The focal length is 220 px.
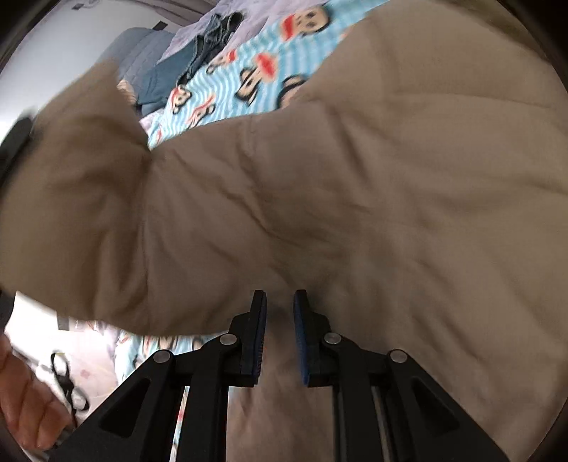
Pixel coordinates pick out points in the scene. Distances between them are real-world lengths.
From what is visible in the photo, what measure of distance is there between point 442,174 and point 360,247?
5.1cm

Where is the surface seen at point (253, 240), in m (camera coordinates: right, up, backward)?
(-0.015, 0.001, -0.133)

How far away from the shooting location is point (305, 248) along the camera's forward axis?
0.116 meters

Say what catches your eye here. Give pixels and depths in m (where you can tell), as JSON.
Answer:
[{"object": "raised sleeve", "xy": [82, 199]}, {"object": "large tan padded jacket", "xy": [373, 185], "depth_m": 0.091}]

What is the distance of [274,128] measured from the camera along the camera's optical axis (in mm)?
129

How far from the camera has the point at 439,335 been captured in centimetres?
6.3

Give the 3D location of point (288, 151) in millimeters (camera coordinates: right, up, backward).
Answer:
(6, 53, -121)

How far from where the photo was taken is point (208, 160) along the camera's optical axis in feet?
0.472

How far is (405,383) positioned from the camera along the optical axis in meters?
0.050

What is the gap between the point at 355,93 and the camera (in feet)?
0.322

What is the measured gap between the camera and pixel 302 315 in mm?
91

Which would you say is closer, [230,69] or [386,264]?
[386,264]

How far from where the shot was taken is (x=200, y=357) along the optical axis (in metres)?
0.066

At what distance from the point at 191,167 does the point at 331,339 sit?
0.143 metres

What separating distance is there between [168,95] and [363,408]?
79.0cm

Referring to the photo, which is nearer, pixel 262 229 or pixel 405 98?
pixel 405 98

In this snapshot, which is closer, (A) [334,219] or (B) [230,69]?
(A) [334,219]

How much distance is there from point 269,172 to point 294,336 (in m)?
0.096
